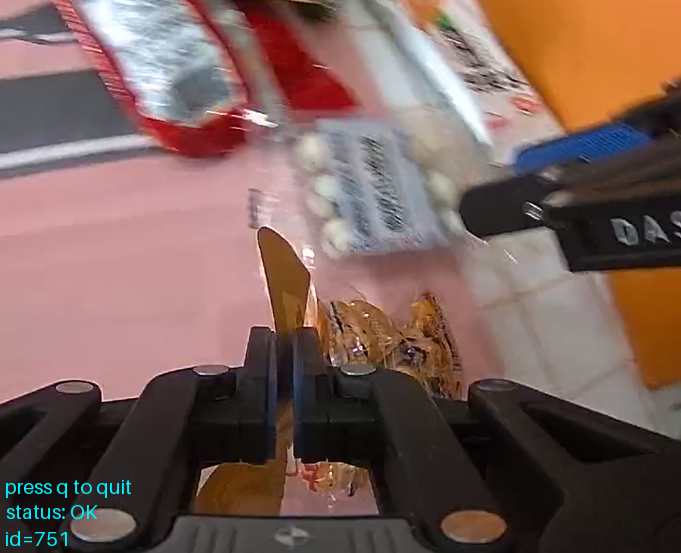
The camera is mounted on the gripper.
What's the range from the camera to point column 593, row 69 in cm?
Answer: About 28cm.
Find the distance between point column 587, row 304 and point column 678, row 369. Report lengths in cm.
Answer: Estimated: 5cm.
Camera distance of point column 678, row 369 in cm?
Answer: About 26cm.
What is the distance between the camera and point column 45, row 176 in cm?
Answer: Roughly 21cm from the viewpoint.
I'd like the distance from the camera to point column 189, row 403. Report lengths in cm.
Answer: The camera is 9cm from point column 189, row 403.
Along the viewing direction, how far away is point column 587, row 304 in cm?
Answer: The camera is 28cm from point column 587, row 304.
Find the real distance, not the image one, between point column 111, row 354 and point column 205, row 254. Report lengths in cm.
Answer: Best guess: 5cm.
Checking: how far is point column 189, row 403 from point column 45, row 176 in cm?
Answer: roughly 15cm
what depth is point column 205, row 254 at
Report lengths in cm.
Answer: Maybe 22cm.
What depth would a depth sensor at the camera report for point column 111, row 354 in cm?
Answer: Around 19cm.
